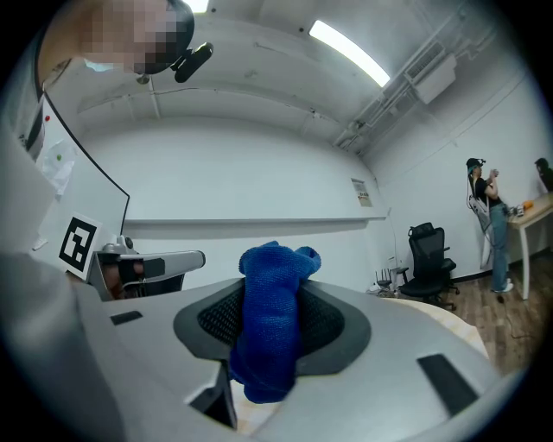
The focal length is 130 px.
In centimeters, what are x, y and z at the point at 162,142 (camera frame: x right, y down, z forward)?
(-138.2, -93.2, 118.1)

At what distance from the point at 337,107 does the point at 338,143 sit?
2.376 ft

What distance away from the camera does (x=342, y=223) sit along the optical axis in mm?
1829

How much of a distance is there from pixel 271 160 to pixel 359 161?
7.103ft

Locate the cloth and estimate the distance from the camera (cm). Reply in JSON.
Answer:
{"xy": [271, 328], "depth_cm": 6.9}

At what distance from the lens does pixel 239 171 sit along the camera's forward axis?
4.514 feet

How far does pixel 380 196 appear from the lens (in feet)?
7.357

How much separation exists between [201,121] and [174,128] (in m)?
0.391

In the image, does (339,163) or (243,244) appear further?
(339,163)

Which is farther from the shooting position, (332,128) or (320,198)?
(332,128)

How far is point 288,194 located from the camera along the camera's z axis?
58.20 inches

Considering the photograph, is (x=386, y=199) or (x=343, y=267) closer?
(x=343, y=267)

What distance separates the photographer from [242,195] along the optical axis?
128.6 cm

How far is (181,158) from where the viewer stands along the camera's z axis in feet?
3.921

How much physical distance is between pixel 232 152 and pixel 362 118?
2.362 m

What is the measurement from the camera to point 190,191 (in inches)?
44.23

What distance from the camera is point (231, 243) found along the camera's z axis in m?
1.247

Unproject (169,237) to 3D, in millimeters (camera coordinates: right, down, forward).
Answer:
(-1008, 201, 1050)
